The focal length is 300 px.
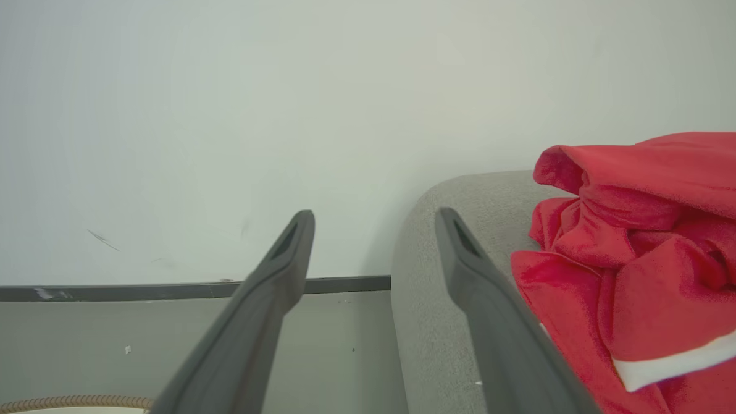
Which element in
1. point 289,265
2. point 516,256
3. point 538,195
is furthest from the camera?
point 538,195

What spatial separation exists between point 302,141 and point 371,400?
42.2 cm

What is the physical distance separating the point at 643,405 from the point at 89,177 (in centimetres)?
62.9

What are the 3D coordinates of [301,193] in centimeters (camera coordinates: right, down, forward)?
(-10.4, -2.1, 47.7)

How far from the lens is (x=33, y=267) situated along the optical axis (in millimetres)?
537

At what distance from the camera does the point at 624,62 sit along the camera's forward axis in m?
0.380

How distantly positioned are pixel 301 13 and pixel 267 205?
0.914 ft

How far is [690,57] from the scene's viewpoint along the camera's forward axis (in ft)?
1.245

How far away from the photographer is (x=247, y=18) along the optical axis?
0.323 meters

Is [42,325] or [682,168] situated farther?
[42,325]

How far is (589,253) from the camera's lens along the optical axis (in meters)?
0.175

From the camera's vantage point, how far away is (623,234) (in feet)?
0.557

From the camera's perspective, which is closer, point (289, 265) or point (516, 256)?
point (289, 265)

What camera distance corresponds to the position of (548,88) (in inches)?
15.64

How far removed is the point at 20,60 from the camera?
0.321m

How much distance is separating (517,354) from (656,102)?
540 mm

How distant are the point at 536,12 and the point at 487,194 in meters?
0.210

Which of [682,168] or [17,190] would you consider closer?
[682,168]

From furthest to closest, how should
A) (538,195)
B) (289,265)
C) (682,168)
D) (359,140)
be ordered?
1. (359,140)
2. (538,195)
3. (682,168)
4. (289,265)

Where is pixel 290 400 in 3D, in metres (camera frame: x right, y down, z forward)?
(-0.125, 0.312, 0.485)

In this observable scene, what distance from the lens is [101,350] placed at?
524mm

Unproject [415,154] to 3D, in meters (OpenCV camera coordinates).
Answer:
(0.069, -0.076, 0.447)

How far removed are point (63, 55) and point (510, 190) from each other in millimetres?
538
